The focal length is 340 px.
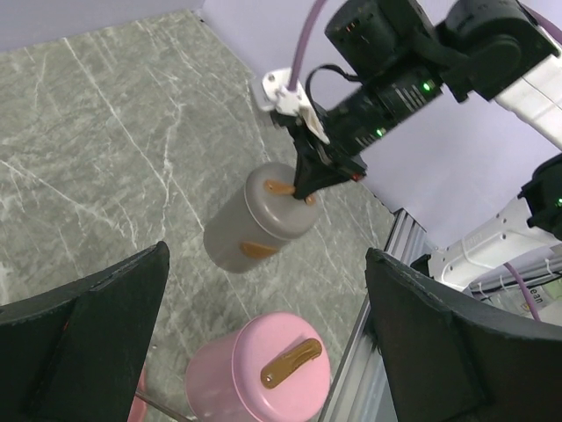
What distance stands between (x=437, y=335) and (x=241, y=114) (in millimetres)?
692

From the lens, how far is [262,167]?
0.449m

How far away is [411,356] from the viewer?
9.6 cm

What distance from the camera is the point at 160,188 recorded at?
535 mm

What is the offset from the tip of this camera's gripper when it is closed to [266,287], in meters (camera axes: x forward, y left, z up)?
(0.408, 0.016, -0.103)

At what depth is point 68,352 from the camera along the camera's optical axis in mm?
81

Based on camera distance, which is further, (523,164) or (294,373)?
(523,164)

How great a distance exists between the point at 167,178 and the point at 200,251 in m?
0.131

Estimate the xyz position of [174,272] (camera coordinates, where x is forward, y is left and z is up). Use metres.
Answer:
(0.486, 0.149, -0.083)

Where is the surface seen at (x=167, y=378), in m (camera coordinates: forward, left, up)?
(0.419, 0.138, -0.203)

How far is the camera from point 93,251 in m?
0.438

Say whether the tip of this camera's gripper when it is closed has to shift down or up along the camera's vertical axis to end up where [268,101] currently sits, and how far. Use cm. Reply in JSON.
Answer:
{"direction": "up", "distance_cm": 11.4}

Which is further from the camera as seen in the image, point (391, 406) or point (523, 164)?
point (523, 164)

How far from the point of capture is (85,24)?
58.6cm

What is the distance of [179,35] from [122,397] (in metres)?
0.778

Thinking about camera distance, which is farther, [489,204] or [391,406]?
[489,204]

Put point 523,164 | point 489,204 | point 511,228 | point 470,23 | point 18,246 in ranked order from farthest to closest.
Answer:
point 489,204 → point 523,164 → point 511,228 → point 18,246 → point 470,23

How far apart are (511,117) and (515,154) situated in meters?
0.081

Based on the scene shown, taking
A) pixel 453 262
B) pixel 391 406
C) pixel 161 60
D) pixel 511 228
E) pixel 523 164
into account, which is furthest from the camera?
pixel 523 164

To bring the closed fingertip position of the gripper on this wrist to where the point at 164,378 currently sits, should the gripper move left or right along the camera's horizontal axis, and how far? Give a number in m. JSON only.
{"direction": "left", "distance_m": 0.135}

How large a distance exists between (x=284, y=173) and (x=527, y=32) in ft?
0.928

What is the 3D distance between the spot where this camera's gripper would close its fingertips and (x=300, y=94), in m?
0.186

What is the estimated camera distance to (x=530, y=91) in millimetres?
291

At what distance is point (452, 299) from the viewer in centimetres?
8.8

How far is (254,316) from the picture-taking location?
0.523 m

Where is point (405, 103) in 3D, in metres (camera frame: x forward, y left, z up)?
(0.319, -0.117, 0.102)

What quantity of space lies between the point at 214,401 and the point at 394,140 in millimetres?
670
